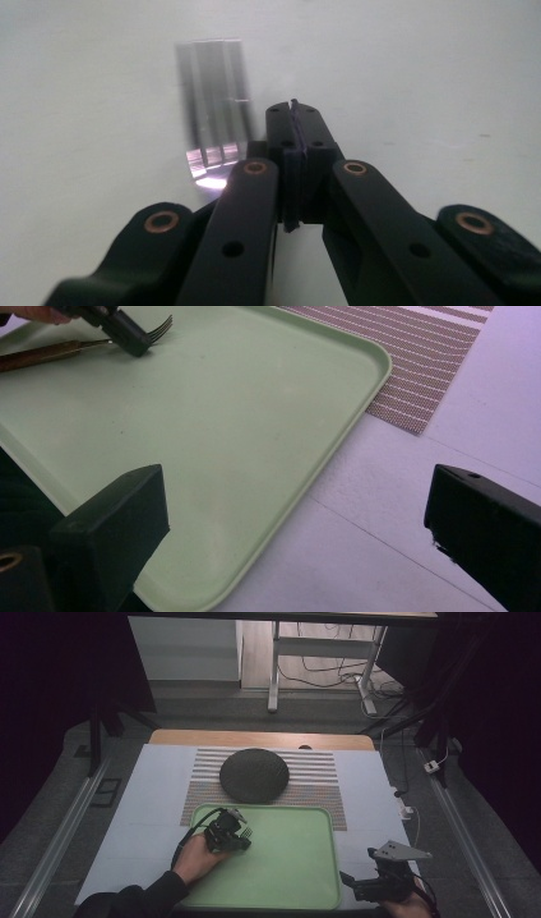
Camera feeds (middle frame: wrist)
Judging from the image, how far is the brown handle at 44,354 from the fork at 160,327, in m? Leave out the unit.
0.124
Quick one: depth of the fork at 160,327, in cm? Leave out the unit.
30.4
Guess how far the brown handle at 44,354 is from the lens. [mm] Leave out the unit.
293
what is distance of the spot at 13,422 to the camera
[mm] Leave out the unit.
255
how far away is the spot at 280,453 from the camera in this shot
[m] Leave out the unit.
0.212
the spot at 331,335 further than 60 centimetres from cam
No
